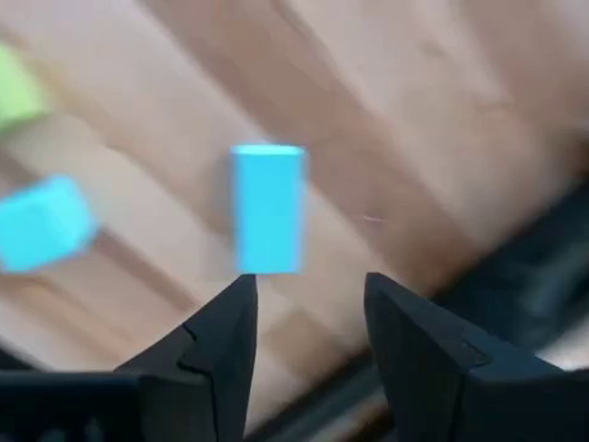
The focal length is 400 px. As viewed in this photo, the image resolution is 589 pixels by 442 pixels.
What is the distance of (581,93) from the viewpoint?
7.93 inches

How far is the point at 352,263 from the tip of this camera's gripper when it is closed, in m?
0.116

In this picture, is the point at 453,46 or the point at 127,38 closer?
the point at 127,38

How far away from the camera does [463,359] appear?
6.2cm

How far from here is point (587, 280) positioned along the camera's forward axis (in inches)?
9.01

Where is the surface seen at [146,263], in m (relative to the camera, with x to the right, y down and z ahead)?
(-0.078, 0.022, 0.205)

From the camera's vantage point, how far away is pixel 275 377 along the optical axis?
248 millimetres

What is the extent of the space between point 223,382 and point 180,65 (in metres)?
0.146

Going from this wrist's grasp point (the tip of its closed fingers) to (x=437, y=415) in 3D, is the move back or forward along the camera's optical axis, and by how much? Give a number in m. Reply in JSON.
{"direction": "back", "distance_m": 0.041}

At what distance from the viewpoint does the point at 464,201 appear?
0.217 m

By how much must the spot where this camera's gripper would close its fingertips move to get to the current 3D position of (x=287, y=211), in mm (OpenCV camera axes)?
(-9, -23, 75)

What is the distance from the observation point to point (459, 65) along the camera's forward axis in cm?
18.8

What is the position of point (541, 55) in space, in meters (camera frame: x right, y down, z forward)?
(0.116, -0.078, 0.191)

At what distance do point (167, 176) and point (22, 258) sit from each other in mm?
71

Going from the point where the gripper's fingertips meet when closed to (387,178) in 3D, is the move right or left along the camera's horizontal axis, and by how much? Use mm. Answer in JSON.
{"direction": "right", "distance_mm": 41}

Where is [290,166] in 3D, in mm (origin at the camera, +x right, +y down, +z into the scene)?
(-2, -24, 175)

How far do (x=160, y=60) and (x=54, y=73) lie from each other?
0.148 feet

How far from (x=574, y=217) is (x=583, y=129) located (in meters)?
0.046

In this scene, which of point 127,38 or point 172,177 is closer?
point 127,38

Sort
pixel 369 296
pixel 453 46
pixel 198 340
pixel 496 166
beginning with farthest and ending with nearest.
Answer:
pixel 496 166, pixel 453 46, pixel 369 296, pixel 198 340

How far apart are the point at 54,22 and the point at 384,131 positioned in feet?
0.498

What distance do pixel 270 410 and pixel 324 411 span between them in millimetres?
38

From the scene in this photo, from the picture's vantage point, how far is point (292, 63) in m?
0.177

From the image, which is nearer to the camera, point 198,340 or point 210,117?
point 198,340

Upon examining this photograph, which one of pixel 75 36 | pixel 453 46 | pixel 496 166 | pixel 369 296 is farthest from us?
pixel 496 166

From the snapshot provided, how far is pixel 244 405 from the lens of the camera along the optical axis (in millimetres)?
86

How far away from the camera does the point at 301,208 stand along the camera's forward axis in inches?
8.07
